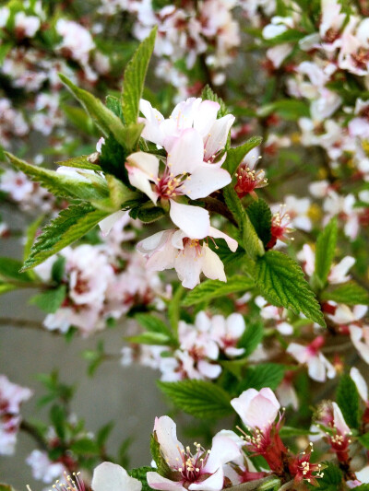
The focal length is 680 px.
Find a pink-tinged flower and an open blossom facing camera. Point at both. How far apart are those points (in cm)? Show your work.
Pink-tinged flower: pixel (180, 181), depth: about 14.3 cm
Open blossom facing camera: pixel (184, 255), depth: about 15.0 cm
Offset in the image plane: about 1.6 cm
Depth offset = 15.0 - 14.3 = 0.7 cm
Total distance = sqrt(offset in the image plane^2 + depth offset^2) = sqrt(1.6^2 + 0.7^2) = 1.7 cm
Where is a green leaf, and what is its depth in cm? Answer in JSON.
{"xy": [64, 181], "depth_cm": 13.7}
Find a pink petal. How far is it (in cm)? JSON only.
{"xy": [185, 153], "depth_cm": 13.6}
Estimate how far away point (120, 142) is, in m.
0.14
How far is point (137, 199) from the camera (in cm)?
14.1
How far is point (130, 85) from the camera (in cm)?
13.3
